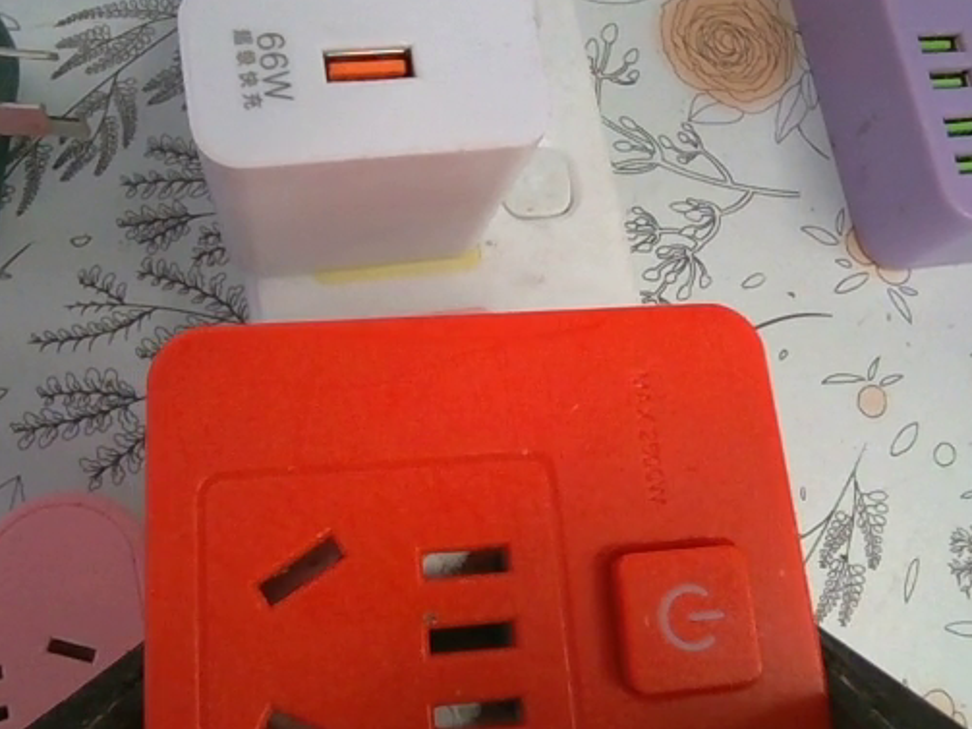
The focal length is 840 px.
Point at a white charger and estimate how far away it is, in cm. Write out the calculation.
Position in the image: (366, 74)
Edge pixels: (192, 132), (550, 96)
Size in the image = √((550 - 192)² + (132 - 96)²) = 360 px
Actual size ≈ 5.0 cm
Distance from the camera = focal length × actual size / size in the image = 840 × 5.0 / 360 = 11.7 cm
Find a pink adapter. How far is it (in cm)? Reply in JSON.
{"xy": [18, 623], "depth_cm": 13.6}
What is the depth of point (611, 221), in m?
0.174
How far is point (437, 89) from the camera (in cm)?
11.7
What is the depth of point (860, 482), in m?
0.203
